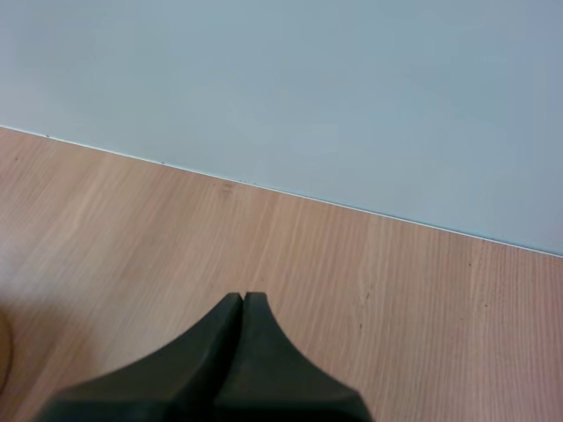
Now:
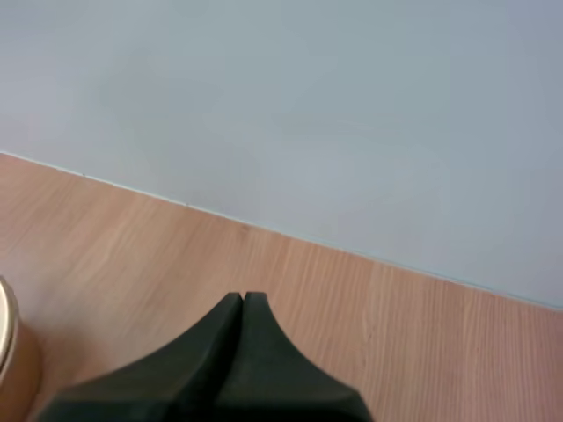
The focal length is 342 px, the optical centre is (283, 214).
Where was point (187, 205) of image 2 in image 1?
[163, 163]
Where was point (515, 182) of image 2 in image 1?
[539, 110]
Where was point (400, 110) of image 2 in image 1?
[395, 23]
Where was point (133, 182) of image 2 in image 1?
[100, 141]
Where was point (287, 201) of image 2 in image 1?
[269, 152]
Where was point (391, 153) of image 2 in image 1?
[386, 83]
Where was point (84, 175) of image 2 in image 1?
[47, 137]
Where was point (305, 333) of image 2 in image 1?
[296, 297]
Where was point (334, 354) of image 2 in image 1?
[328, 318]
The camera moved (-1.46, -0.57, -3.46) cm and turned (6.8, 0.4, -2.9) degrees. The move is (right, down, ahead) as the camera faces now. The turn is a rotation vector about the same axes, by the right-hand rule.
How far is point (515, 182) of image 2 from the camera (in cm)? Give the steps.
Match in image 1: (539, 110)
Lens distortion: small
Without the rotation = (539, 110) rotated by (-6.8, -0.4, 2.9) degrees = (532, 166)
Disparity in x = 532 − 515 = 17 px
Pixels from centre = 532 − 283 = 249 px
Depth = (focal length × move right − pixels from centre × move ahead) / disparity = (342 × (-1.46) − 249 × (-3.46)) / 17 = (-499.32 − (-861.54)) / 17 = 362.22 / 17 = 21.3 cm
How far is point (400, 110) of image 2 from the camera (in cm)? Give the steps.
Match in image 1: (395, 23)
Lens distortion: small
Without the rotation = (395, 23) rotated by (-6.8, -0.4, 2.9) degrees = (394, 79)
Disparity in y = 79 − 110 = -31 px
Pixels from centre = 79 − 214 = -135 px
Depth = (focal length × move down − pixels from centre × move ahead) / disparity = (342 × (-0.57) − (-135) × (-3.46)) / (-31) = (-194.94 − 467.1) / (-31) = -662.04 / (-31) = 21.4 cm
